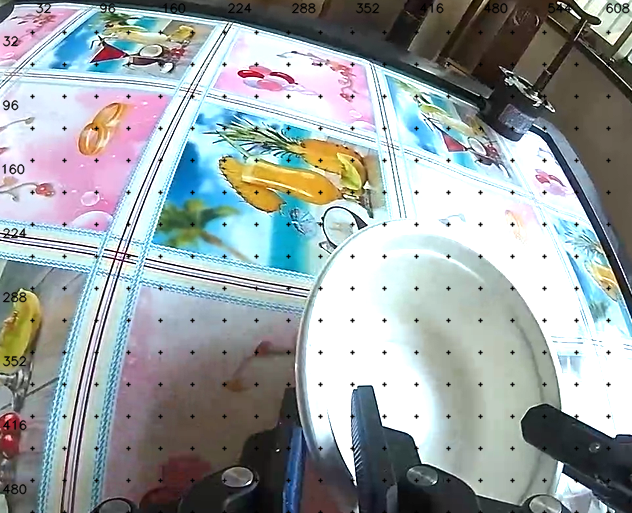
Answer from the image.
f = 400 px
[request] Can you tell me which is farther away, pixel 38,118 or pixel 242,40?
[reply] pixel 242,40
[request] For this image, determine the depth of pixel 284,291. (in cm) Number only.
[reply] 18.1
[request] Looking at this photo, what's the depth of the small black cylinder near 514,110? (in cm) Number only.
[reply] 37.0
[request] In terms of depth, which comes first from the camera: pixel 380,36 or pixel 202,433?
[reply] pixel 202,433
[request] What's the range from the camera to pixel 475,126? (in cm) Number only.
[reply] 37.7
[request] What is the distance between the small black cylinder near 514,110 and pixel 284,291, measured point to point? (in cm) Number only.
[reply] 33.9
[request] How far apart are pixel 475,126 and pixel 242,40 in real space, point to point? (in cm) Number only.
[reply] 24.1
